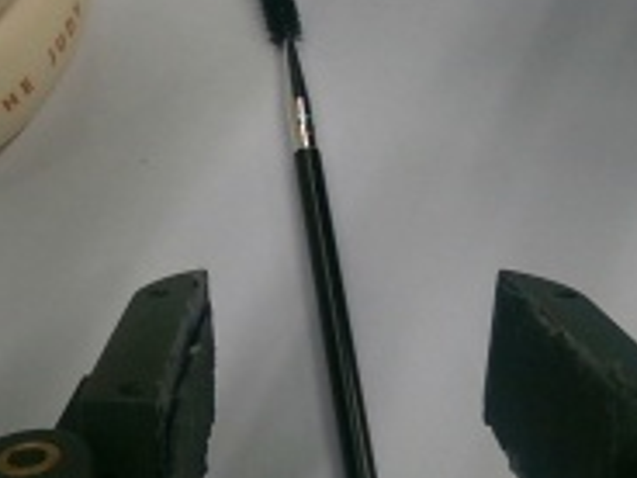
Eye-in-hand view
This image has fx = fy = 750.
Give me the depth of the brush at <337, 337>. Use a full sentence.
The brush at <337, 337> appears at a camera distance of 15.1 cm.
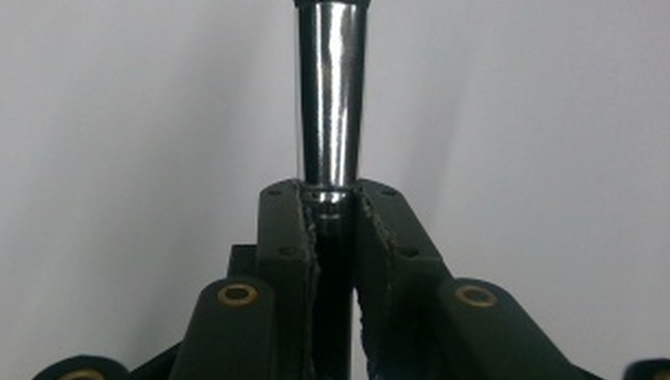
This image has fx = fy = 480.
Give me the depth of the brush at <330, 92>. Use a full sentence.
The brush at <330, 92> appears at a camera distance of 9.3 cm.
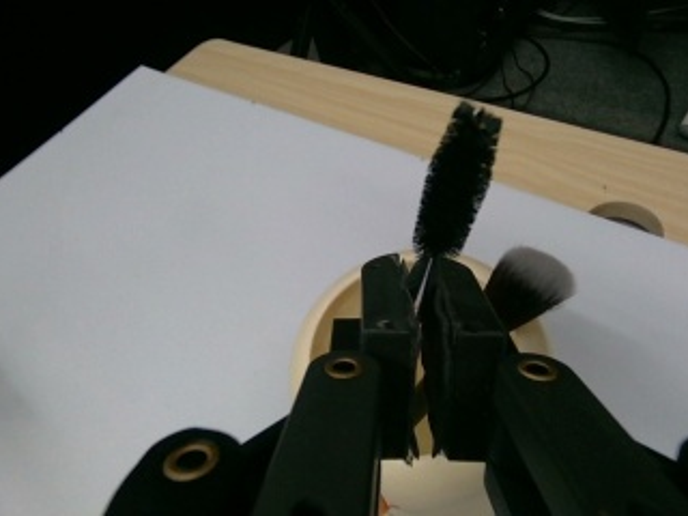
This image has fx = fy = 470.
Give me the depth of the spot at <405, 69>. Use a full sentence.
The spot at <405, 69> appears at a camera distance of 139.1 cm.
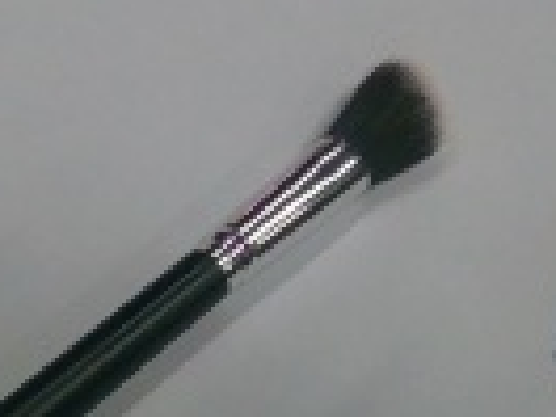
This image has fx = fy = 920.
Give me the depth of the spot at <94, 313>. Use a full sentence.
The spot at <94, 313> appears at a camera distance of 19.1 cm.
